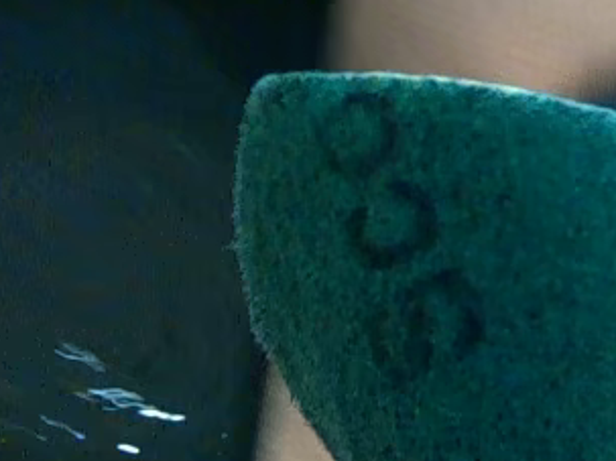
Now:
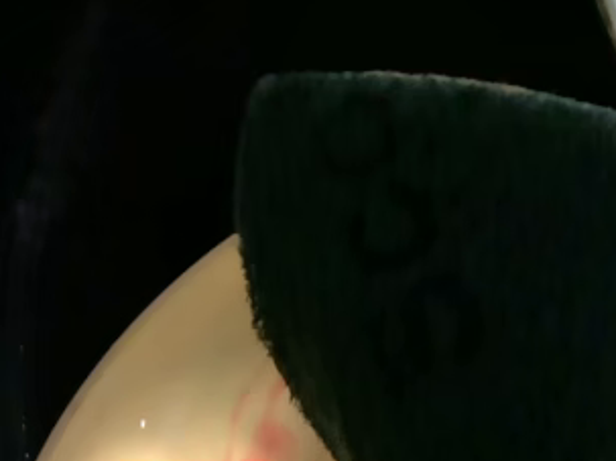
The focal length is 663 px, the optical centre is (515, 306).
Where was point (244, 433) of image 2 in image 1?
hidden
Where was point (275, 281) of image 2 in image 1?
on the gripper
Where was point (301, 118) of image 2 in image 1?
on the gripper
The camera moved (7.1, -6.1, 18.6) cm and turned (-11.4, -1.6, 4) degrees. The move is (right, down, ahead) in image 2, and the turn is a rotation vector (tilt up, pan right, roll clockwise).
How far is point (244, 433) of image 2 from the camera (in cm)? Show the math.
In image 1: hidden, so can't triangulate
Depth by eye ≈ 12.4 cm
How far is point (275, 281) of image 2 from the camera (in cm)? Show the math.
In image 1: it moves with the camera, so can't triangulate
Depth by eye ≈ 6.2 cm
